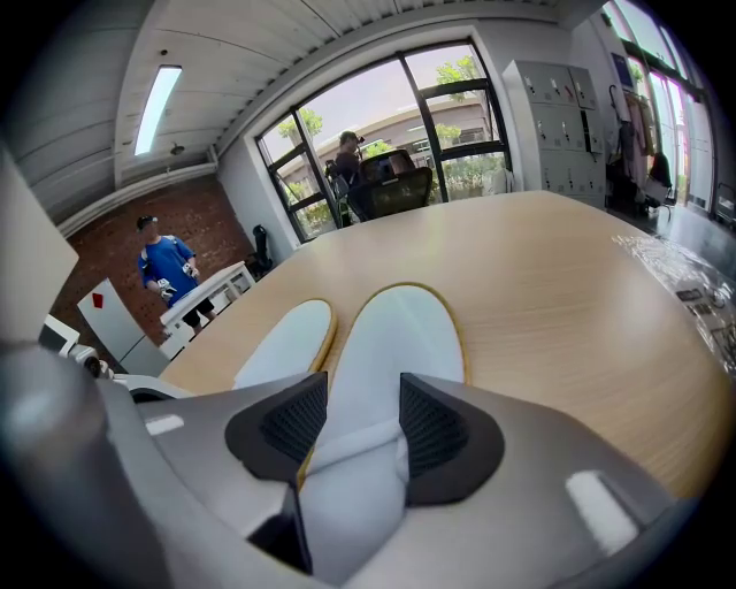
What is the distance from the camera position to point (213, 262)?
240.4 cm

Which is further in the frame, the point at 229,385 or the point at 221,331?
the point at 221,331

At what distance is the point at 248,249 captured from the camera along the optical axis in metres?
3.067

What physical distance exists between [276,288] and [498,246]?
1.474 ft

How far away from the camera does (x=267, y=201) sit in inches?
97.34

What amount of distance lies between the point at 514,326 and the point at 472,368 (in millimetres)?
55

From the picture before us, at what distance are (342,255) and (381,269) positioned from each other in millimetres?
170

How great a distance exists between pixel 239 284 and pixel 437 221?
3379mm

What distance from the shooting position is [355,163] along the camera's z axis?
1507mm

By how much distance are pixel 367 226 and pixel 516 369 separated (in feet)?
2.069

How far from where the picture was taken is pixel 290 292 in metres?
0.325

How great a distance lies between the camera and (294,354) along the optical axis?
145 millimetres

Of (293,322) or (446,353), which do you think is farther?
(293,322)

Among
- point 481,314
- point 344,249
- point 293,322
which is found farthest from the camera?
point 344,249

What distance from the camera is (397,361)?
0.117 m

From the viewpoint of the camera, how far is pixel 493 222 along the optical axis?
0.305m

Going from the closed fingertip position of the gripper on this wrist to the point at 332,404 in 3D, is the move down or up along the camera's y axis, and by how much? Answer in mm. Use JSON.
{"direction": "down", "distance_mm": 29}

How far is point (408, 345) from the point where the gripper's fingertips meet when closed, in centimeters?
4.2

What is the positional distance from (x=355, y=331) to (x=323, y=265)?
29.2 cm

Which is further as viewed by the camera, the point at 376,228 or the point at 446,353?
the point at 376,228

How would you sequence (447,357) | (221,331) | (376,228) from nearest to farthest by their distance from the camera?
(447,357) → (221,331) → (376,228)

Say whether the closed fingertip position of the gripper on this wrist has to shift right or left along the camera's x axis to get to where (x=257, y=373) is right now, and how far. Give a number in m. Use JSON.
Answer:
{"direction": "left", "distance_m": 0.099}

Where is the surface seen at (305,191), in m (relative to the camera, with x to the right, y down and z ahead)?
(-1.036, -1.581, 2.531)

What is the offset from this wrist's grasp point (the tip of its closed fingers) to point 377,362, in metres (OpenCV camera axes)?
(0.014, 0.002, 0.013)

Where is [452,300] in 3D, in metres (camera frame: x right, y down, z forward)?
(0.086, 0.013, 0.165)

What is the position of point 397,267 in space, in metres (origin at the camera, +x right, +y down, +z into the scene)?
(0.046, -0.032, 0.270)

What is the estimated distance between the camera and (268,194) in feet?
7.903
